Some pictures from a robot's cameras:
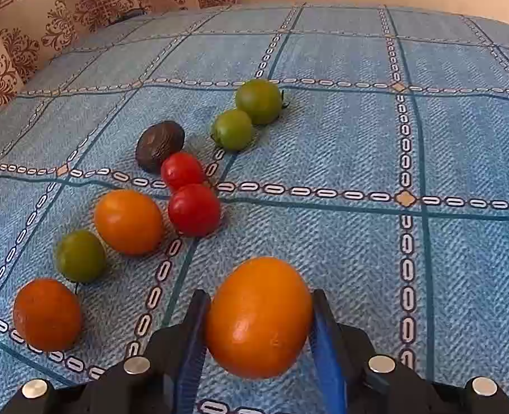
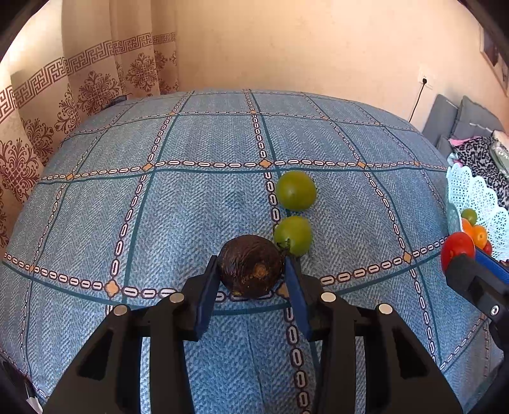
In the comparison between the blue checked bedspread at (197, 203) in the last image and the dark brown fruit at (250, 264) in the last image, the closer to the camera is the dark brown fruit.
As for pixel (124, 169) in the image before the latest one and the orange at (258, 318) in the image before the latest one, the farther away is pixel (124, 169) in the image before the latest one.
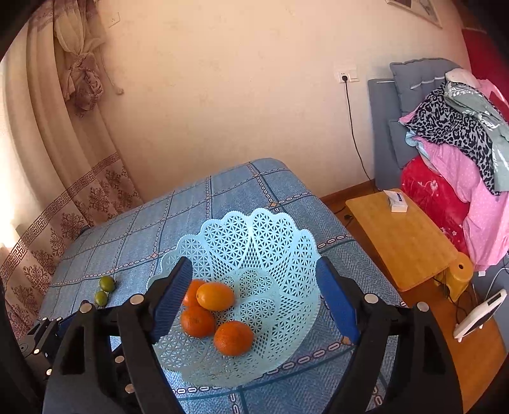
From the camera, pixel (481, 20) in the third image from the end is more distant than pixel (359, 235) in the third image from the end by 19.8 cm.
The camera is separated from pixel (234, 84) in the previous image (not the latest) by 87.9 cm.
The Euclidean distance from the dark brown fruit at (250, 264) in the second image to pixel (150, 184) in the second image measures 12.8 cm.
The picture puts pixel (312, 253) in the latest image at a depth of 17.9 cm.
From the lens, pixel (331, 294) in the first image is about 16.0 cm away.
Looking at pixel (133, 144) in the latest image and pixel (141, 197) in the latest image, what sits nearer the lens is pixel (133, 144) in the latest image.
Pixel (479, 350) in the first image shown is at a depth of 12.5 cm.
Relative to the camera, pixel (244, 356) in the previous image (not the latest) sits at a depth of 9.6 cm.
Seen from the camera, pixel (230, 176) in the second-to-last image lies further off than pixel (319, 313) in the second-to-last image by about 11.7 cm.
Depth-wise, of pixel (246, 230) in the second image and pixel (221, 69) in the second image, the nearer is pixel (246, 230) in the second image.
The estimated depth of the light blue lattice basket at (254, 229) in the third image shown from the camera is 26.3 cm.
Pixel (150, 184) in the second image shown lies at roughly 17.0 cm from the camera.
